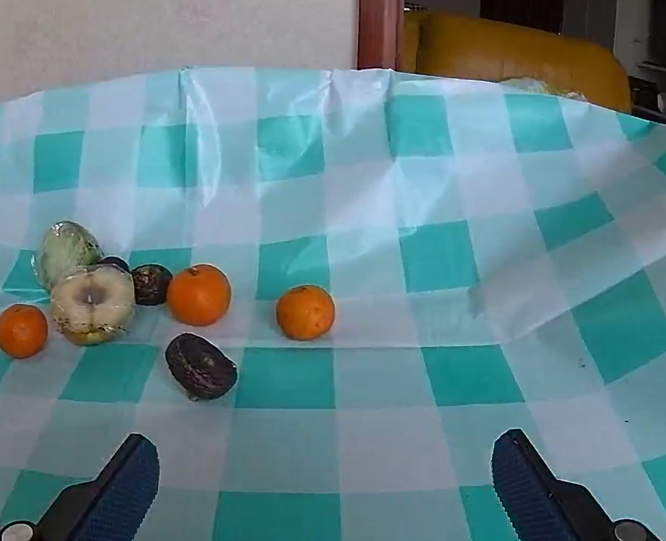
Is the spot at (482, 36) less than 90 in out from the lens? Return a boolean.
True
Could you tell me how far apart the spot at (378, 265) and the spot at (621, 454) really are in inches? Answer in a sentence.
The 3D distance between the spot at (378, 265) and the spot at (621, 454) comes to 8.7 in.
Which is the far one, the spot at (175, 259) or the spot at (621, 454)? Answer in a sentence.
For the spot at (175, 259) versus the spot at (621, 454), the deeper object is the spot at (175, 259).
